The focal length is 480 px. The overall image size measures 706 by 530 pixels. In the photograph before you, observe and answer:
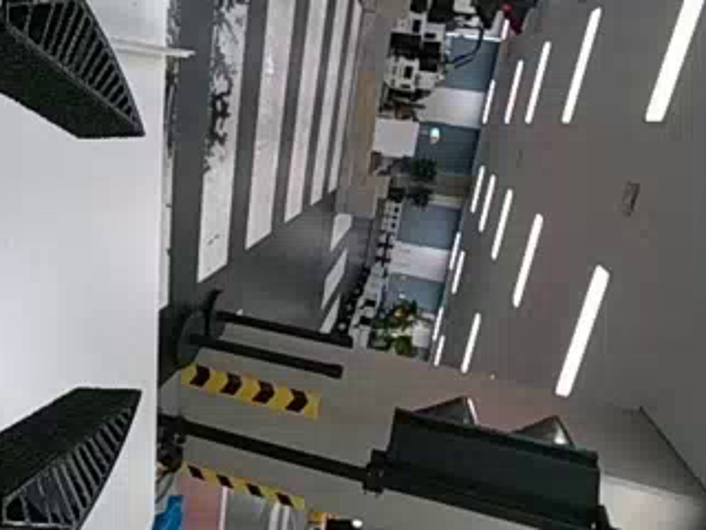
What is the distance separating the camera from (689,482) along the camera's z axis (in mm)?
2456

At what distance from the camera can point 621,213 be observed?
3957mm

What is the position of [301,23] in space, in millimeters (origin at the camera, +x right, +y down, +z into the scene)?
(-394, -1817, 3552)

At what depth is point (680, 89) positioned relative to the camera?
11.245 ft

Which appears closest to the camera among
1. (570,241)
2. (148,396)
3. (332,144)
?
(148,396)

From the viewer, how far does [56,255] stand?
1.531 ft

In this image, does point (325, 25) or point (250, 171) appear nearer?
point (250, 171)

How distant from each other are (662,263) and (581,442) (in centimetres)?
135.7

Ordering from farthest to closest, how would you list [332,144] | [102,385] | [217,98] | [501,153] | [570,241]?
[501,153] → [332,144] → [570,241] → [217,98] → [102,385]

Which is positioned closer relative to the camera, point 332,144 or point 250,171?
point 250,171

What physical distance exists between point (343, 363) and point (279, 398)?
581 mm

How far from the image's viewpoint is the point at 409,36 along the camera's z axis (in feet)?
27.823

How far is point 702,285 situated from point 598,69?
10.899 feet

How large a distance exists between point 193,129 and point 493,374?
592.1 centimetres

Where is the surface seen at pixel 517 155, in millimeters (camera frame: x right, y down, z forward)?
(2859, -1918, 8630)

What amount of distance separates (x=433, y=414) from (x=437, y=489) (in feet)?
1.067

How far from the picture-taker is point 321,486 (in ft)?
8.793

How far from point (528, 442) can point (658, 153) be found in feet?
9.057

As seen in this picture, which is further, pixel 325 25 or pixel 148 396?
pixel 325 25

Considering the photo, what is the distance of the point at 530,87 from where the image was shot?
8697 mm

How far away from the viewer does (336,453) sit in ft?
8.579

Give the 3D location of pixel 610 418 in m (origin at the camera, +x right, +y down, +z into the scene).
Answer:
(1.496, 0.901, 2.920)

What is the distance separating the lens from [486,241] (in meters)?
9.770
